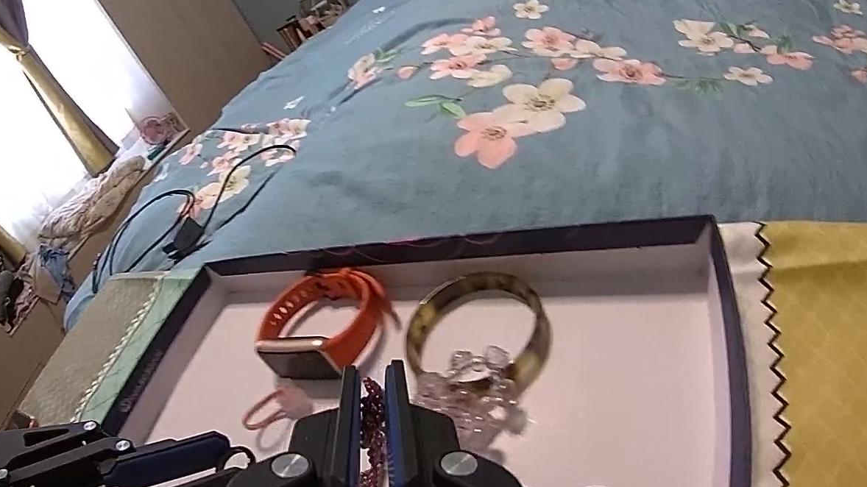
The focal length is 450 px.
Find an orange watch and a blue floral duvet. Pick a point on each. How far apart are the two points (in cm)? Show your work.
Orange watch: pixel (298, 357), depth ≈ 20.7 cm
Blue floral duvet: pixel (600, 52), depth ≈ 48.6 cm
Offset in the image plane ≈ 46.7 cm
Depth offset = 48.6 - 20.7 = 27.9 cm
Distance = sqrt(offset in the image plane^2 + depth offset^2) = sqrt(46.7^2 + 27.9^2) = 54.4 cm
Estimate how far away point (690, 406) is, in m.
0.123
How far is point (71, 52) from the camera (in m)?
1.978
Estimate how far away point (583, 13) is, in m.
0.594
